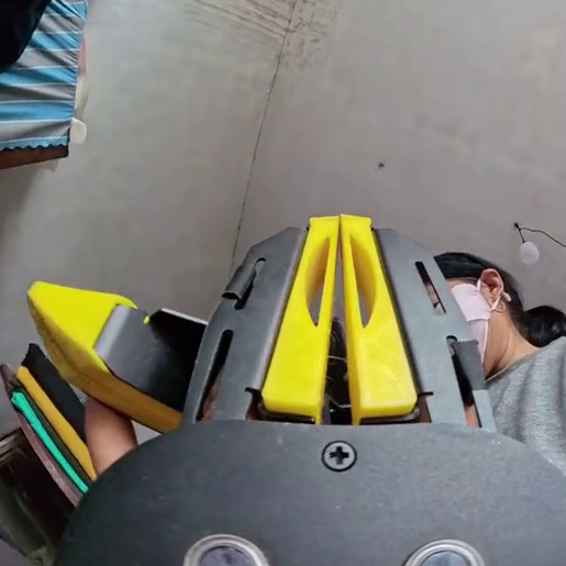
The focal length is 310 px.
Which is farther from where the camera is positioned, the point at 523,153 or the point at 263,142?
the point at 263,142

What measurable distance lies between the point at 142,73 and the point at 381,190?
1.77m

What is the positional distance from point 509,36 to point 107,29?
2.35 meters

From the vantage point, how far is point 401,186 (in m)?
1.97

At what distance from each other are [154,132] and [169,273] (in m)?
1.17

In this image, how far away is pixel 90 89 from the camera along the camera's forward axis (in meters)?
1.27

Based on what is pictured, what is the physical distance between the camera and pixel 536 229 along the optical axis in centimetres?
153.0

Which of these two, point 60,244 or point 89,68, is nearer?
point 89,68

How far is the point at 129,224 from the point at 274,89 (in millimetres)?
1563

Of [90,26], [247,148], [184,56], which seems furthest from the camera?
[247,148]

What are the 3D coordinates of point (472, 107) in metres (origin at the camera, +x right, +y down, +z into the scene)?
(1.171, -1.071, 1.458)

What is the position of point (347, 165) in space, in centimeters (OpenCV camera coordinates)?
(47.1, -86.8, 213.1)

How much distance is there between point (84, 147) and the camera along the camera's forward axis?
143.1 centimetres

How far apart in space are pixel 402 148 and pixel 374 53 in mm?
725

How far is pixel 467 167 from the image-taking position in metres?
1.65

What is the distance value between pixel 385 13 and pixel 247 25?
3.251 ft

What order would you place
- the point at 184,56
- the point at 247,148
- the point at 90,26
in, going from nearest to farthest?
1. the point at 90,26
2. the point at 184,56
3. the point at 247,148

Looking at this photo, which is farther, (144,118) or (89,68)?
(144,118)

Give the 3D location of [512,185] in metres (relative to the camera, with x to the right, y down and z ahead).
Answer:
(1.448, -0.570, 1.516)

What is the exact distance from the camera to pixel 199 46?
1.56 m

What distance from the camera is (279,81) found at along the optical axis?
2.16 m

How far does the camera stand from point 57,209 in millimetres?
1506

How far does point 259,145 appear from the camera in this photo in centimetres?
250.2
